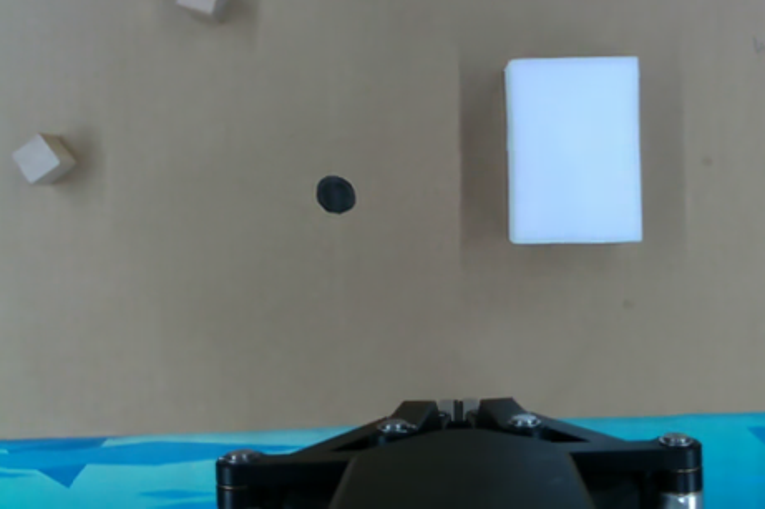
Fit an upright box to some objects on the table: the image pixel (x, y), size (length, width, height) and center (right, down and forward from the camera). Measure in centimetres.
1. small wooden cube: [43, 159], [2.4, 2.3, 2.2], [-18.2, -5.3, 43.7] cm

